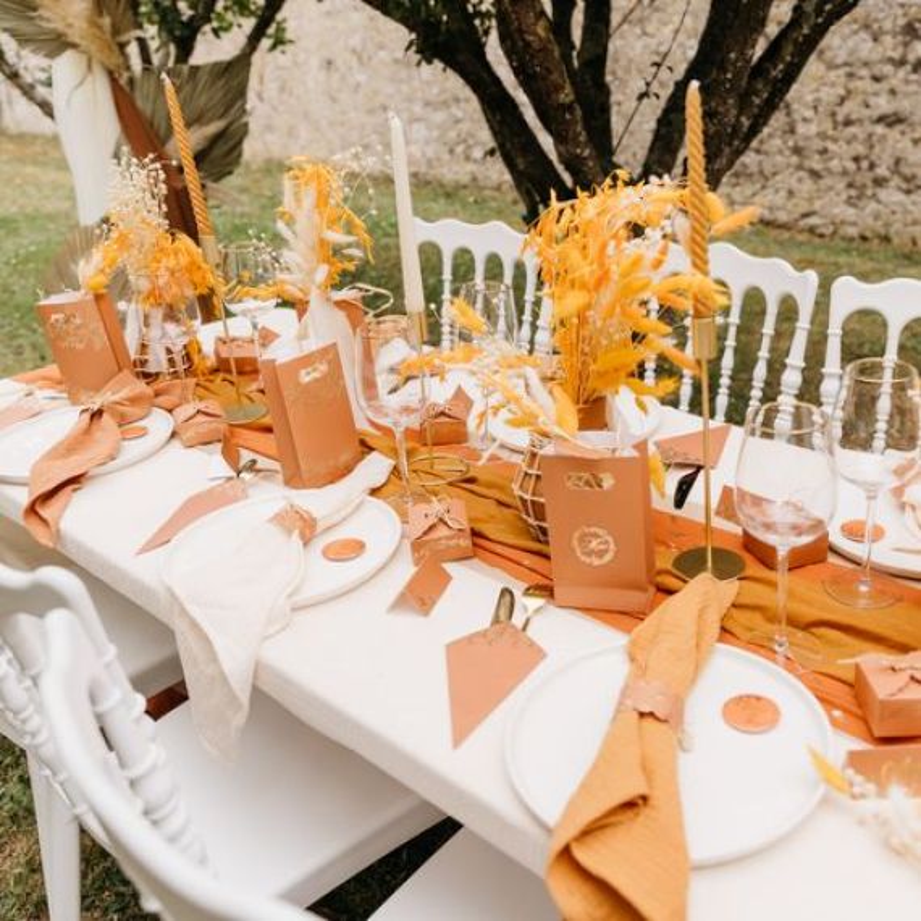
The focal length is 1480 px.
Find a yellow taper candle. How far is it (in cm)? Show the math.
Pixel: (697, 189)
Endpoints: (692, 81), (702, 315)
Apparent span = sqrt((702 - 692)^2 + (315 - 81)^2) = 234 px
Physical span: about 21.5 cm
Depth = focal length * physical span / apparent span = 1480 * 21.5 / 234 = 136.0 cm
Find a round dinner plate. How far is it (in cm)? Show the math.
Pixel: (716, 756)
Endpoints: (509, 724), (813, 769)
Apparent span = sqrt((813 - 509)^2 + (769 - 724)^2) = 307 px
Physical span: about 26.3 cm
Depth = focal length * physical span / apparent span = 1480 * 26.3 / 307 = 126.8 cm
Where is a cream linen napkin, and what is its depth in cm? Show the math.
Pixel: (248, 606)
Endpoints: (193, 716), (370, 454)
Apparent span = sqrt((370 - 193)^2 + (716 - 454)^2) = 316 px
Physical span: about 31.7 cm
Depth = focal length * physical span / apparent span = 1480 * 31.7 / 316 = 148.5 cm
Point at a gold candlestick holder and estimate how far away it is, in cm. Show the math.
Pixel: (708, 553)
Endpoints: (702, 317), (714, 576)
Apparent span = sqrt((714 - 702)^2 + (576 - 317)^2) = 259 px
Physical span: about 26.6 cm
Depth = focal length * physical span / apparent span = 1480 * 26.6 / 259 = 152.0 cm
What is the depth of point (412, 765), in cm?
130.6
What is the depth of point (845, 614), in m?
1.428
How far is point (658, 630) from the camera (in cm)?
139.1
